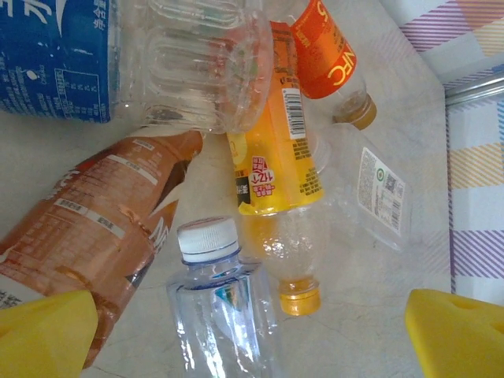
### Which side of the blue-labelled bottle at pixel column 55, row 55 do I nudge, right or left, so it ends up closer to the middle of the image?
left

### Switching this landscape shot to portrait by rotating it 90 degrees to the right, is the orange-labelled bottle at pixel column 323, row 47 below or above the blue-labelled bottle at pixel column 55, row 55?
below

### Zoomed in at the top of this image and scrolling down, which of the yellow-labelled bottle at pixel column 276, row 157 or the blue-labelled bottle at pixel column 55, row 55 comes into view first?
the blue-labelled bottle

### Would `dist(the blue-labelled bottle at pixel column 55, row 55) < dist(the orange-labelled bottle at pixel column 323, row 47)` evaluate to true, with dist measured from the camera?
yes

